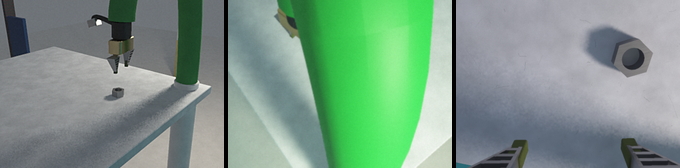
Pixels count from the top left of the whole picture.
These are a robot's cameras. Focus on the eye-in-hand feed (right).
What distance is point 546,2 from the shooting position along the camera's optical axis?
22.4cm

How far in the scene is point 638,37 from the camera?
22.9cm

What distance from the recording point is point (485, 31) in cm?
23.9

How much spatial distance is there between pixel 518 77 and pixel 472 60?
0.198 ft

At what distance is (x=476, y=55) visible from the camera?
9.79 inches

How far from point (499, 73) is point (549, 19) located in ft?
0.30

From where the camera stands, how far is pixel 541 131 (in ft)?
0.91

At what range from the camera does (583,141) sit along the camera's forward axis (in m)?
0.28

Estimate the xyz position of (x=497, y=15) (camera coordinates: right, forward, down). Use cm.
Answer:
(-8.1, 23.2, -7.9)

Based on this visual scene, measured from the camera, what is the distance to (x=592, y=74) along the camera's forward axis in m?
0.25

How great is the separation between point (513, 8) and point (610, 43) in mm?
119

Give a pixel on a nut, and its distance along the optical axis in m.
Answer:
(641,62), 0.225 m

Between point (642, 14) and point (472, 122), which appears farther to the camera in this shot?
point (472, 122)

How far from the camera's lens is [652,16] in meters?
0.22

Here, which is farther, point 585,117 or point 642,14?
point 585,117

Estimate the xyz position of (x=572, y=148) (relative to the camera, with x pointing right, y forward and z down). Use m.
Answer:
(0.006, 0.284, 0.093)

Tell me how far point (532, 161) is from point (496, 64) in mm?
151
